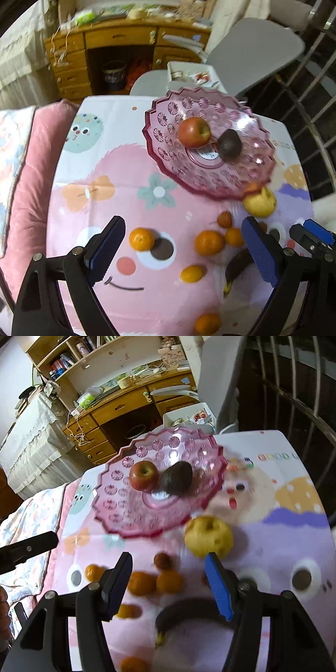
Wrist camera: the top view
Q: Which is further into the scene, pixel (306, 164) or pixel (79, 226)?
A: Pixel (306, 164).
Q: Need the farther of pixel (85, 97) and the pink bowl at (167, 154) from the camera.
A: Pixel (85, 97).
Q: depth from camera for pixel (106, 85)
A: About 125.6 cm.
